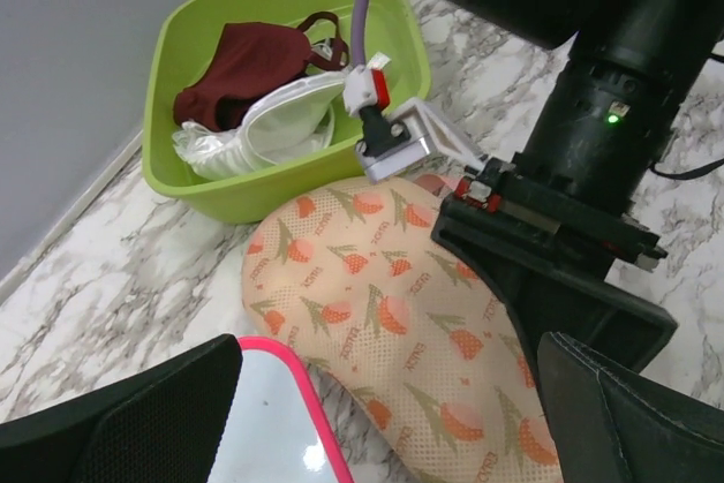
[request] Relative to where the hand is now, is the pink edging left or right?
[reply] left
[request] From the tips of the fingers, how far forward along the approach axis is the green bin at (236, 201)?
[reply] 25.7 centimetres
[request] Estimate how far from the lens the pink edging is.
[reply] 22.2 centimetres
[request] How much lateral travel brings the tool tip in line with the green bin?
[reply] left 14.6 centimetres
